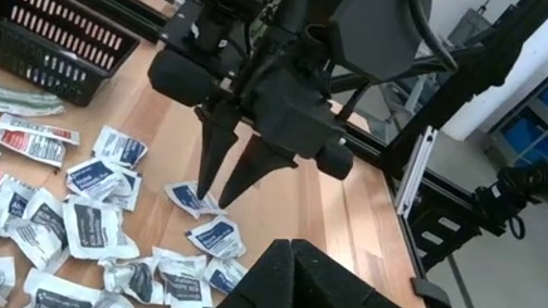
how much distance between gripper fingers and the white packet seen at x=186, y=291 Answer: 22.0 cm
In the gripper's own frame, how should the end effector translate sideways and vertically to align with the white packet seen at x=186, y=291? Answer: left by 6.3 cm, down by 12.4 cm
